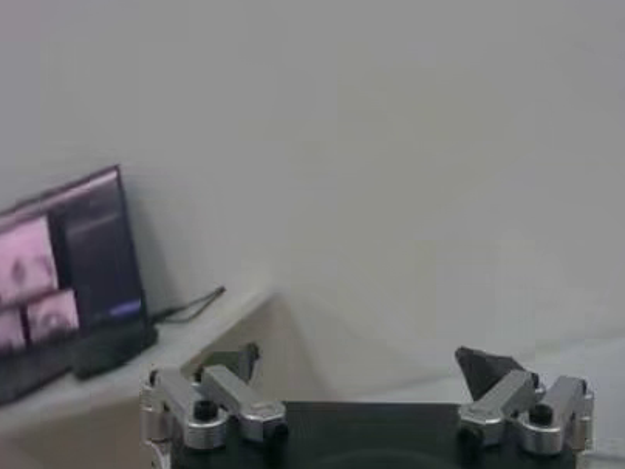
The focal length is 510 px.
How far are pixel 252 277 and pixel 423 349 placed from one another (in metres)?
0.280

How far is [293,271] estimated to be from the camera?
78.1 centimetres

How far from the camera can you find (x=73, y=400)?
493 mm

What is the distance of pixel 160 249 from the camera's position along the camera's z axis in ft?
2.756

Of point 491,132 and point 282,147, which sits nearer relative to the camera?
point 491,132

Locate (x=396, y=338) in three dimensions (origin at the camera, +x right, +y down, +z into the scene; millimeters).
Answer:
(125, 153, 749)

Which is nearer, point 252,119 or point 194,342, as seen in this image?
point 194,342

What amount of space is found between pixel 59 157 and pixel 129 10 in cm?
26.9

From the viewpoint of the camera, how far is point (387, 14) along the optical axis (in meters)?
0.701

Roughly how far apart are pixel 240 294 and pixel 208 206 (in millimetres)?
153

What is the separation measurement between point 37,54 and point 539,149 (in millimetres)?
806

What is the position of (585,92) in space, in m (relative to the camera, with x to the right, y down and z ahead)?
(0.359, -0.187, 0.645)

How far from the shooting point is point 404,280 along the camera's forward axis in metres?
0.737

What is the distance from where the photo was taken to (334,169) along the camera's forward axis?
29.39 inches

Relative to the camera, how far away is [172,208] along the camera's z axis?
0.826m

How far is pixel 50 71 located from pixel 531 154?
0.770m

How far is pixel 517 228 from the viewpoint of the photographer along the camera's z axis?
0.687 metres

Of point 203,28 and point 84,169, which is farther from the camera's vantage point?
point 84,169

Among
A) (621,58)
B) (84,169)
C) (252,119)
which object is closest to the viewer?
(621,58)

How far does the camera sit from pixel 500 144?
0.681 meters

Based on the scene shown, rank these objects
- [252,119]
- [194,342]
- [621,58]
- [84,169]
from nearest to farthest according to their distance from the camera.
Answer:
1. [194,342]
2. [621,58]
3. [252,119]
4. [84,169]

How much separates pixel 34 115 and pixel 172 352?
1.850ft

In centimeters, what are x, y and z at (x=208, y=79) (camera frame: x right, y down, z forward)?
(-15.9, -23.6, 78.5)
